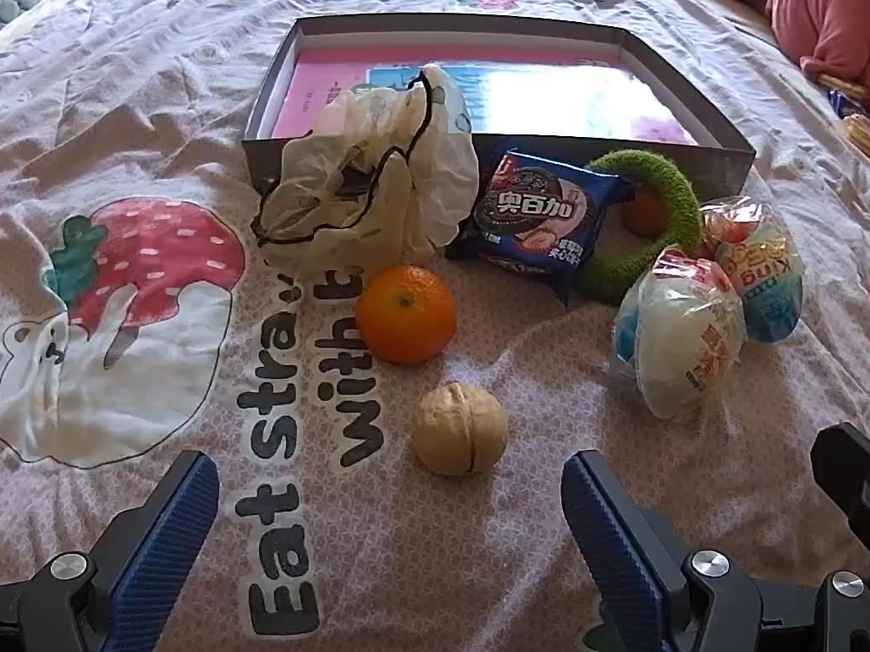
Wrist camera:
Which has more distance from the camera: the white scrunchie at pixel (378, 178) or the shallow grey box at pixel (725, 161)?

the shallow grey box

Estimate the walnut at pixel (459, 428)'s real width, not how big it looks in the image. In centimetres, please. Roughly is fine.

3 centimetres

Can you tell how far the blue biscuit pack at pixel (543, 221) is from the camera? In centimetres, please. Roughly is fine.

22 centimetres

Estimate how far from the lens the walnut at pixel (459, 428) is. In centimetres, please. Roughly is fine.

16 centimetres

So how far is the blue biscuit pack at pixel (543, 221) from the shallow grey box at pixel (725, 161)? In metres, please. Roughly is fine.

0.15 metres

